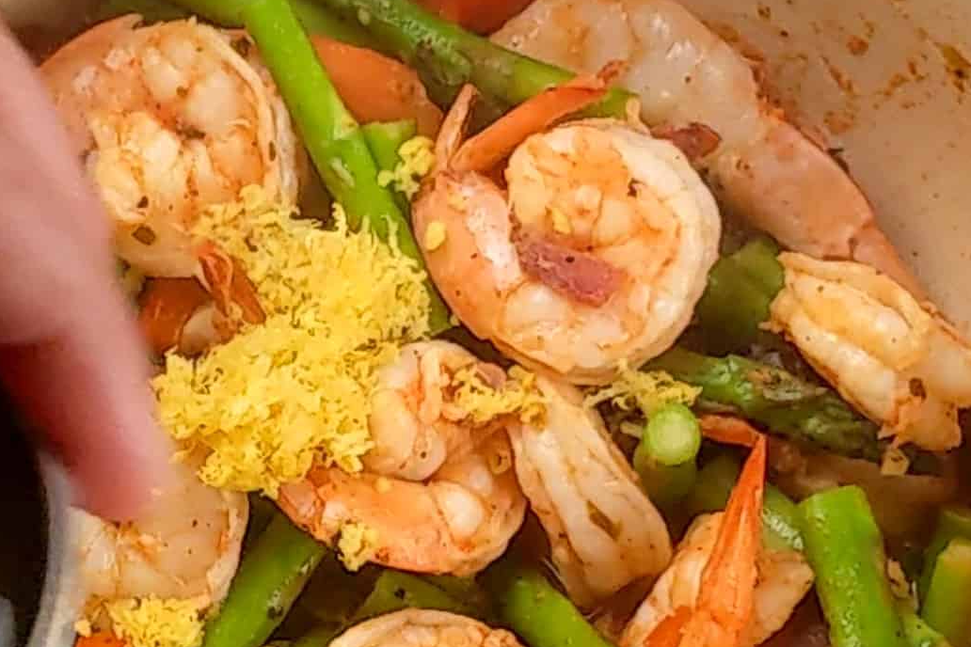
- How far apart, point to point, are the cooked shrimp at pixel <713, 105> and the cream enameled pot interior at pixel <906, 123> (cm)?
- 2.8 centimetres
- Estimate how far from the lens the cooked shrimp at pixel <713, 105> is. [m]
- 0.435 metres
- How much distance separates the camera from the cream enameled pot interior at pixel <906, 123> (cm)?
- 44.1 centimetres
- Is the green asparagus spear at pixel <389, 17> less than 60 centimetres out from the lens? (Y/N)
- Y
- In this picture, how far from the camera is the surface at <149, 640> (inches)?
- 15.9 inches
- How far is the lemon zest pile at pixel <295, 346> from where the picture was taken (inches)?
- 16.0 inches
